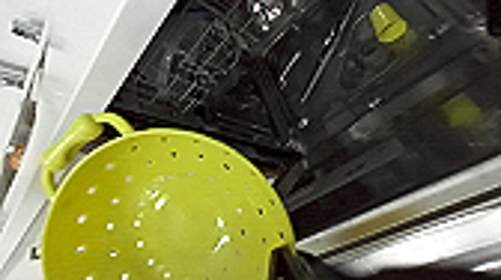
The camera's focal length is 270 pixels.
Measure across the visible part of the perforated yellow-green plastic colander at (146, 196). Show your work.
Physical size ≈ 12.1 cm
Edge pixels: (52, 196), (275, 196)
Size in pixels = 275 - 52 = 223 px
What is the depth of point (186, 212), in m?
0.173
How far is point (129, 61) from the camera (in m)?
0.269
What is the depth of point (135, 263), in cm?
16.6
